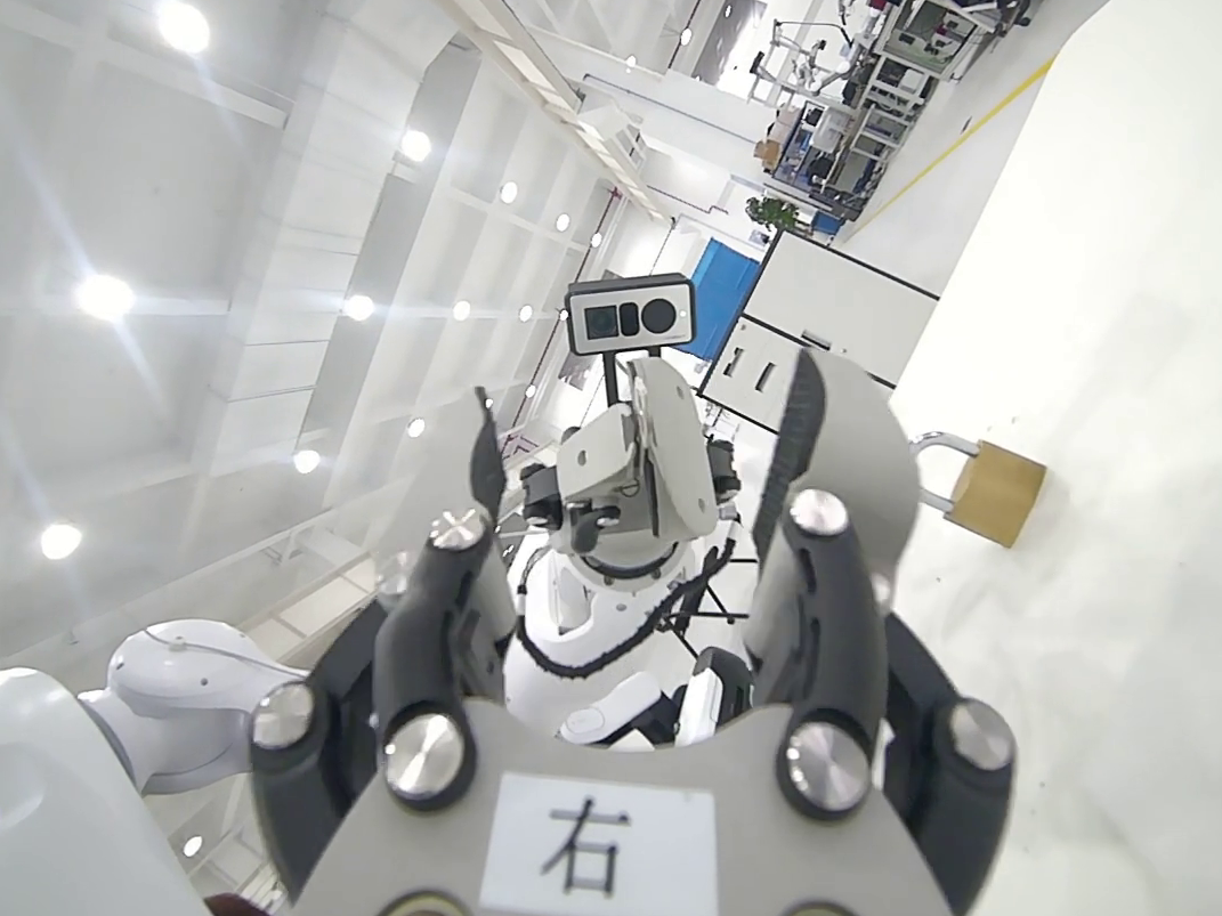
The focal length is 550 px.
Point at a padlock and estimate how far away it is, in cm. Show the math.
Location: (995, 493)
Opposite edges: (950, 521), (986, 442)
Size in pixels = sqrt((986 - 950)^2 + (521 - 442)^2) = 87 px
True size: about 4.1 cm
Depth = focal length * true size / size in pixels = 550 * 4.1 / 87 = 25.9 cm
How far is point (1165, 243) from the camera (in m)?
0.23
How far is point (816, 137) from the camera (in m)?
5.02
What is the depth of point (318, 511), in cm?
464.6
